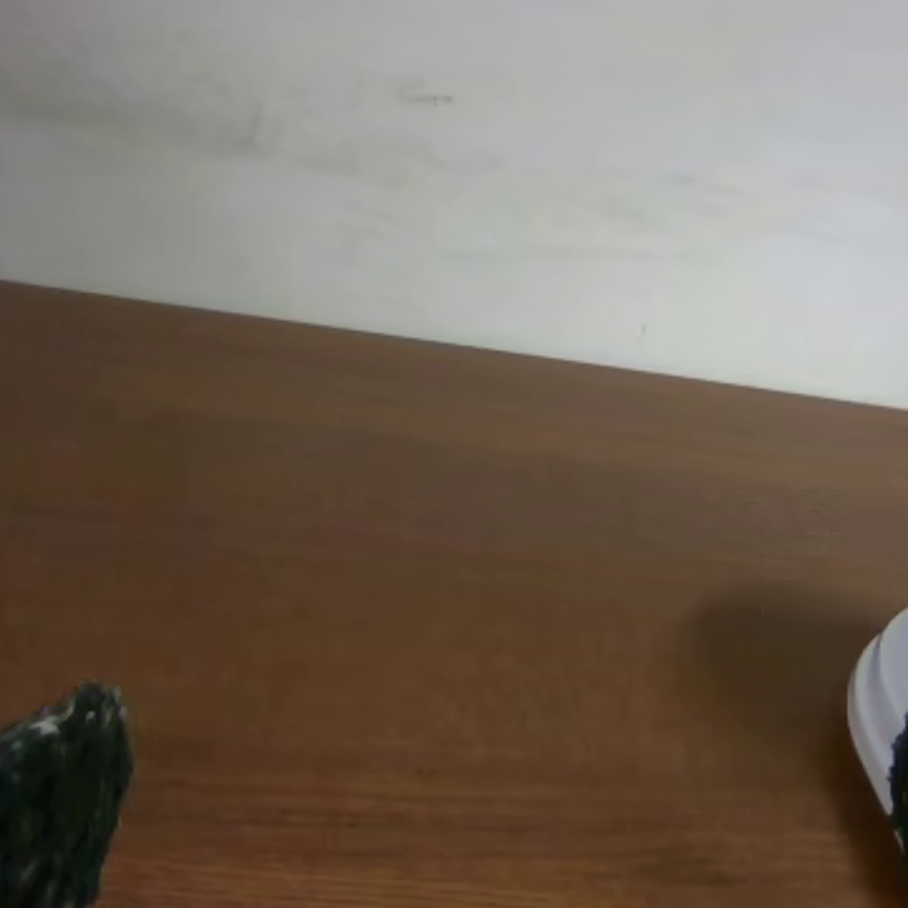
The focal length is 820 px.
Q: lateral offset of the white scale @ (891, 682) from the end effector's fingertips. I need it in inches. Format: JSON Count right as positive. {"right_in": 5.5}
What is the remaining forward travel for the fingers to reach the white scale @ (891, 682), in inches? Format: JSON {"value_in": 6.8}
